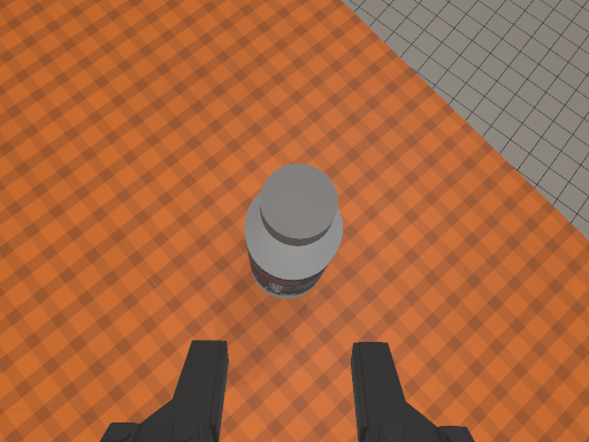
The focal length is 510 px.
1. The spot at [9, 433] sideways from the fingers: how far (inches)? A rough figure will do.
The lateral offset of the spot at [9, 433] from the gripper fingertips is 6 in to the left.
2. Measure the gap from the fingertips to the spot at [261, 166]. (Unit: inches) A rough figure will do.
From the fingertips, the distance to the spot at [261, 166] comes to 8 in.
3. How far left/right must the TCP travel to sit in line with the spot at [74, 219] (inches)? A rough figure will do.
For the fingers to line up with the spot at [74, 219], the hand should shift 5 in to the left.
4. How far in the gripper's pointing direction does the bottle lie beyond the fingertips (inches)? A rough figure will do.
Moving straight along its axis, the tool tip reaches the level of the bottle after 2 in.
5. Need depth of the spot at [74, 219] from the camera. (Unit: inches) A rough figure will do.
Looking through the camera, the spot at [74, 219] is about 13 in away.
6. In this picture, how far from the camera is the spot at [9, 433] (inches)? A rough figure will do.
The camera is separated from the spot at [9, 433] by 11 in.
